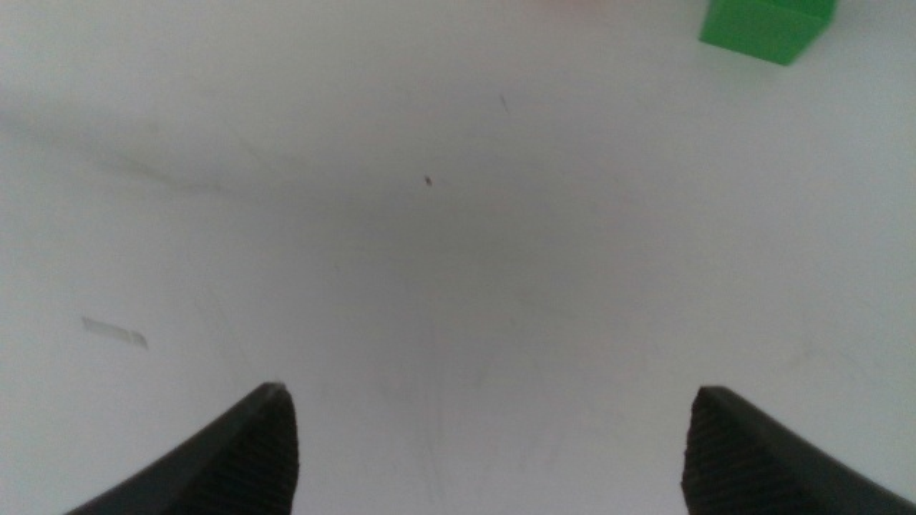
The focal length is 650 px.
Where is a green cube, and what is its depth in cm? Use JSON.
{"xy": [767, 29], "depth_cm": 32.9}
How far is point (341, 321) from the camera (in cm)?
35.7
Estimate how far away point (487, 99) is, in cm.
36.3
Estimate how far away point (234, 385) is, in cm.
35.9
